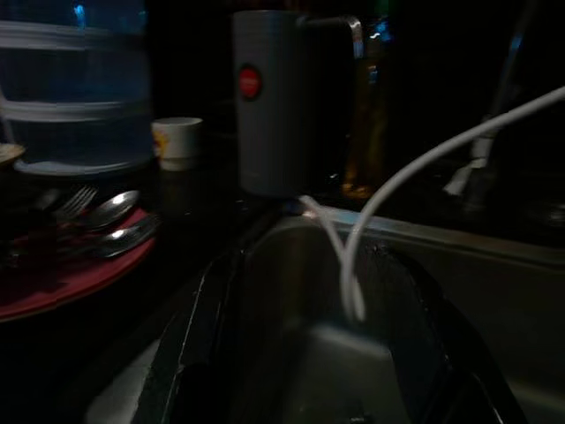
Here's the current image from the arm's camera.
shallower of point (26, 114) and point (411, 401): Point (411, 401)
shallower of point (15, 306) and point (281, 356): Point (15, 306)
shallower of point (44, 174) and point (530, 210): Point (530, 210)
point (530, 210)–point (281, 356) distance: 0.394 metres
